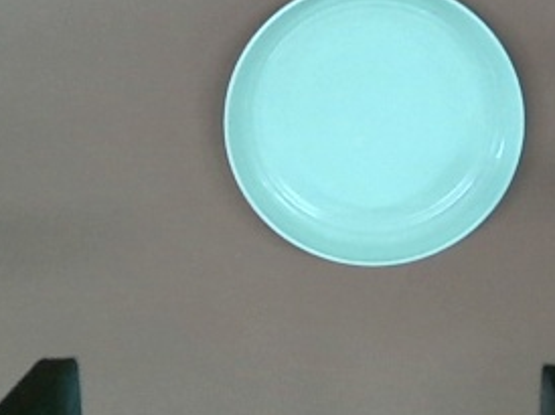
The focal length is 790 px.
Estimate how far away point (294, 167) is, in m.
0.543
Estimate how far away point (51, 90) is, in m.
0.535
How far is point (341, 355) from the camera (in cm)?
59.0
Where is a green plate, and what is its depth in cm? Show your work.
Location: (375, 120)
Endpoints: (223, 122), (523, 122)
Apparent size = 523 - 223 = 300 px
Real size ~ 20.2 cm
Depth = focal length * real size / apparent size = 790 * 20.2 / 300 = 53.2 cm
